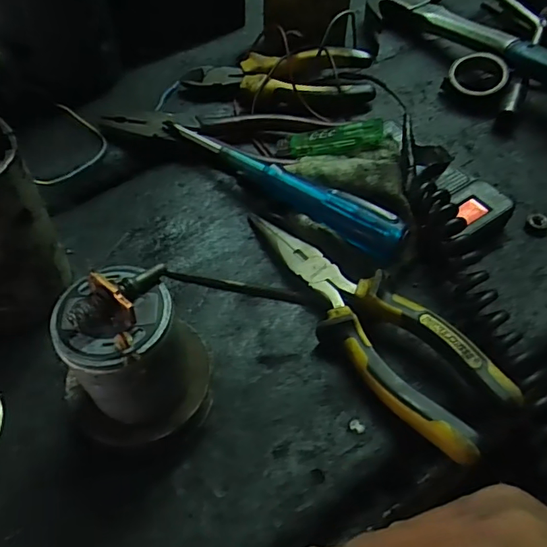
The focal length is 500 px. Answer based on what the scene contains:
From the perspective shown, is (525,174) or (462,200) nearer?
(462,200)

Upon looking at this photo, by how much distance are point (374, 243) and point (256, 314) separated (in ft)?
0.27

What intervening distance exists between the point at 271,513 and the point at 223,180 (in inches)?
9.06

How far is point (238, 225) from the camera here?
34.6 centimetres

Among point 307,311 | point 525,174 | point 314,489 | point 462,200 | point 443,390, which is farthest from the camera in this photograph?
point 525,174

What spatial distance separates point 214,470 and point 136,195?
0.668 ft

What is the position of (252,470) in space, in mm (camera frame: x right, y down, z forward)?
(-10, 98, 246)

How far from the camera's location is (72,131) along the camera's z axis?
38.5 centimetres

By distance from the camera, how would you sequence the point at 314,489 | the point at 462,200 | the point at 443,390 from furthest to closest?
1. the point at 462,200
2. the point at 443,390
3. the point at 314,489

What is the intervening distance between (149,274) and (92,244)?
137 mm

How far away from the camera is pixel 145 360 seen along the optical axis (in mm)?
202

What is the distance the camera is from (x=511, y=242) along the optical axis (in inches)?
13.25

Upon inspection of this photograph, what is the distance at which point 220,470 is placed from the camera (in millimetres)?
247

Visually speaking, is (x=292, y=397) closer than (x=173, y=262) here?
Yes

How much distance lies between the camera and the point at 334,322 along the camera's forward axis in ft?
0.90

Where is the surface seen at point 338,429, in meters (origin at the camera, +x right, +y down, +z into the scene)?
(0.033, 0.080, 0.256)

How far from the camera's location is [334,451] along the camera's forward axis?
0.816 ft

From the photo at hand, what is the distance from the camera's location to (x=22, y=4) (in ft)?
1.15

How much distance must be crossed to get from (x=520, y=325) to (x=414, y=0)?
1.143 ft

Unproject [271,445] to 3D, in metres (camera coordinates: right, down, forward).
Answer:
(-0.001, 0.088, 0.253)

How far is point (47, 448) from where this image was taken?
252 millimetres

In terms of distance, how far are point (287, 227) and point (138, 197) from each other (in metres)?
0.11

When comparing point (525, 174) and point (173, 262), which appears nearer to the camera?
point (173, 262)
